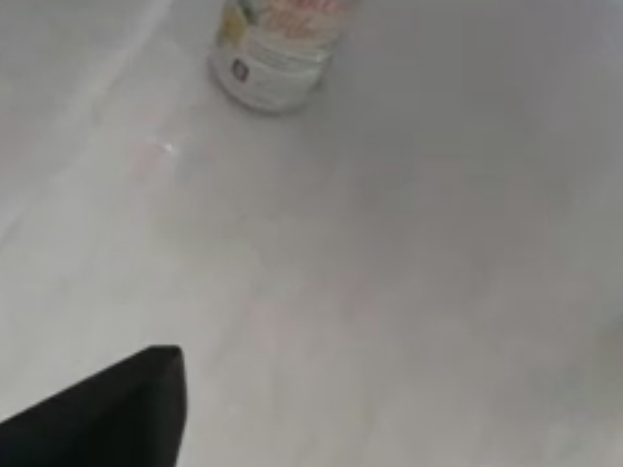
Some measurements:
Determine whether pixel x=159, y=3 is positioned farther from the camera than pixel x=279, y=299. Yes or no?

yes

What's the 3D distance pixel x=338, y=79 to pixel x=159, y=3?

around 4 inches

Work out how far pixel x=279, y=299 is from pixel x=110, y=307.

around 3 inches

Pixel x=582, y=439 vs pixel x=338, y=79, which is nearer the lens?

pixel x=582, y=439

